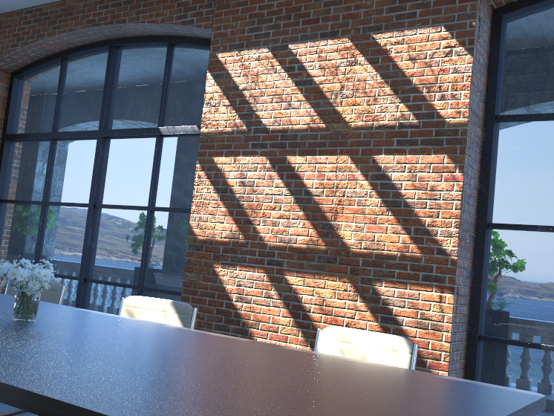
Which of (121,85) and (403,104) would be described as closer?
(403,104)

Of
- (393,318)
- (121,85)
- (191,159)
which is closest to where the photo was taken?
(393,318)

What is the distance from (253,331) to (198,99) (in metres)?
2.58

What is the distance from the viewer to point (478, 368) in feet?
16.2

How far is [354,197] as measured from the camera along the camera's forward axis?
513 cm

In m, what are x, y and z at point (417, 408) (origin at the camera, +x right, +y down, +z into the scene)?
(0.43, 0.61, 2.02)

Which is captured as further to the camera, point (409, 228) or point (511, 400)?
point (409, 228)

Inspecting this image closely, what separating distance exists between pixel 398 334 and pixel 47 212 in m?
4.75

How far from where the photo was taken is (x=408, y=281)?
4.82 meters

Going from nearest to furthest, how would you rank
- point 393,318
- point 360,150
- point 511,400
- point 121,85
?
1. point 511,400
2. point 393,318
3. point 360,150
4. point 121,85

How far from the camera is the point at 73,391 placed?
1.67 m

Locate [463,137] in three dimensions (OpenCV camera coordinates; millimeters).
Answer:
(1319, -497, 4752)

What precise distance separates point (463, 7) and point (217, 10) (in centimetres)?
231

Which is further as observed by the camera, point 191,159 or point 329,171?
point 191,159

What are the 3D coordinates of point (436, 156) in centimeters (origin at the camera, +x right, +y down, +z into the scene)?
(115, -37, 484)

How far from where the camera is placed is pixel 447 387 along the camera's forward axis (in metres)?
2.54

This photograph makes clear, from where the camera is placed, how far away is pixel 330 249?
5.18 metres

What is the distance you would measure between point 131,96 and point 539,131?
427 centimetres

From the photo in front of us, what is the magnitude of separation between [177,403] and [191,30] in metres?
5.37

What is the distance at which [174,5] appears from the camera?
255 inches

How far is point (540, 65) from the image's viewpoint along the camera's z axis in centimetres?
502

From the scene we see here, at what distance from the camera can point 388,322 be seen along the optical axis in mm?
4851

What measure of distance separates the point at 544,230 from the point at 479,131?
85 centimetres
